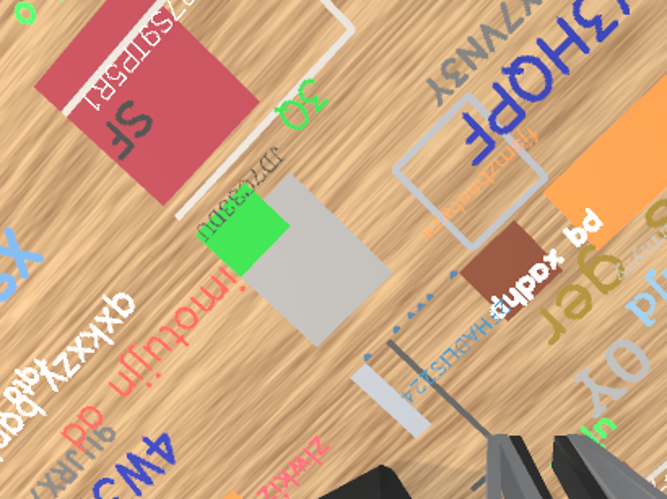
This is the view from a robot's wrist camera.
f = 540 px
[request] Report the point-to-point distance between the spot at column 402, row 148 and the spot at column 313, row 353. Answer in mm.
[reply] 61 millimeters
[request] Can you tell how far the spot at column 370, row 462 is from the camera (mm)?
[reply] 155 millimeters
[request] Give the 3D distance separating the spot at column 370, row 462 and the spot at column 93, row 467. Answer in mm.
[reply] 80 millimeters
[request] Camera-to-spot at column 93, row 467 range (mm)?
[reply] 160 millimeters
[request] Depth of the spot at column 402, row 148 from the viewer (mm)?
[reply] 139 millimeters
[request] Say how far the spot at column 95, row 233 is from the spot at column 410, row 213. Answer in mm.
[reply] 84 millimeters
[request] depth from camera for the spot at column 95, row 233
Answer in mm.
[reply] 148 millimeters
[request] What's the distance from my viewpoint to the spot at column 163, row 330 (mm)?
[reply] 152 millimeters
